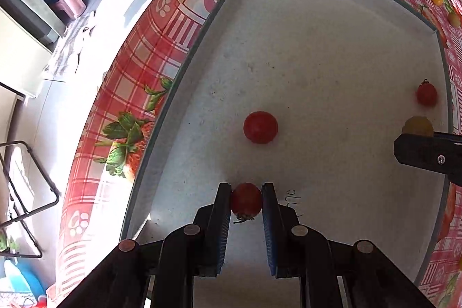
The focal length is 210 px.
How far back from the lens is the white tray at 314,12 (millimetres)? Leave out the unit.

161

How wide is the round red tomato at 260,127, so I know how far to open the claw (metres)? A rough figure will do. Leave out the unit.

0.02

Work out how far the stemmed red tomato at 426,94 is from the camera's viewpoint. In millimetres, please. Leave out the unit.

140

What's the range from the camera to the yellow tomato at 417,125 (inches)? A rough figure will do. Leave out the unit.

4

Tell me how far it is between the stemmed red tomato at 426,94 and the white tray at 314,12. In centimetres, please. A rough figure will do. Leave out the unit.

13

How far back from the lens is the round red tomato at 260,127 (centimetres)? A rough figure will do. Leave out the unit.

12

